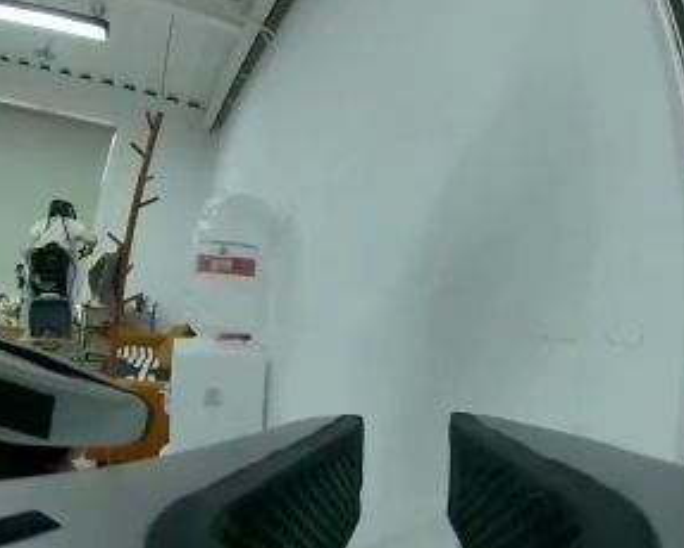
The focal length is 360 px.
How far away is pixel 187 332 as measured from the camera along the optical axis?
268.6 centimetres

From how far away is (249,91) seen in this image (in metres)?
2.49

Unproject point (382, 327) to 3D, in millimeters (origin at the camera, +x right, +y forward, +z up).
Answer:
(69, 627, -95)

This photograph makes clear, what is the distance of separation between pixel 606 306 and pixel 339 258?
58.1 cm

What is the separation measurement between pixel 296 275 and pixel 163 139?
11.531 ft

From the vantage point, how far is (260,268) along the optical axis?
1183 millimetres

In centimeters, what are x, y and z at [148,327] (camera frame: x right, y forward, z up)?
(-194.5, 353.5, -55.4)

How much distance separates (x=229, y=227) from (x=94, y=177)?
3281 millimetres

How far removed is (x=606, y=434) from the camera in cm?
27.3

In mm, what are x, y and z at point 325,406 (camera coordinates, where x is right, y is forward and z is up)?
(-42, 784, -291)

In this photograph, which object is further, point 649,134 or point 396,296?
point 396,296

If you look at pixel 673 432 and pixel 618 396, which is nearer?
pixel 673 432

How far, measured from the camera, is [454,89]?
51.9 centimetres

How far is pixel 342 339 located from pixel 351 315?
61 millimetres

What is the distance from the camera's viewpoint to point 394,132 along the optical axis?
2.190 feet

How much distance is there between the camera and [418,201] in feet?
1.89

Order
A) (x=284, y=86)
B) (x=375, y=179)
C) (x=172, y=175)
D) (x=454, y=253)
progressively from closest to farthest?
1. (x=454, y=253)
2. (x=375, y=179)
3. (x=284, y=86)
4. (x=172, y=175)

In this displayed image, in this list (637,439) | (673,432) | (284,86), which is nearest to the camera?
(673,432)

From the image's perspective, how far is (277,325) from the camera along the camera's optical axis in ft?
3.68

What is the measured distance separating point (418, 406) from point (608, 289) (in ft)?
1.08

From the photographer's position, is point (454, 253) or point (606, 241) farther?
point (454, 253)

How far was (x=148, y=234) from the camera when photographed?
3.61 m

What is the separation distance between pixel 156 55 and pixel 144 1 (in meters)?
1.00
